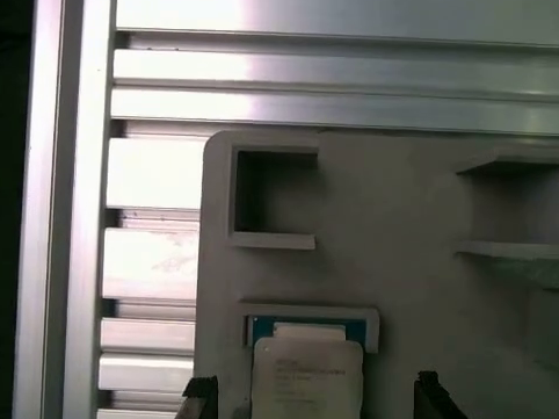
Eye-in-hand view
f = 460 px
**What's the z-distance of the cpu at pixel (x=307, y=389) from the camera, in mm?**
Roughly 179 mm

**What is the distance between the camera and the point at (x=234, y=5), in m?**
Roughly 0.207 m

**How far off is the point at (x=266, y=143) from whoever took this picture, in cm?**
Roughly 16.0 cm

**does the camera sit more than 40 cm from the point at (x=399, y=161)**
No

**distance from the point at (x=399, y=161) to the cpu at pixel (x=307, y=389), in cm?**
Roughly 10.1 cm

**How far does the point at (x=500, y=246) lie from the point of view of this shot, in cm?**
Roughly 15.6 cm

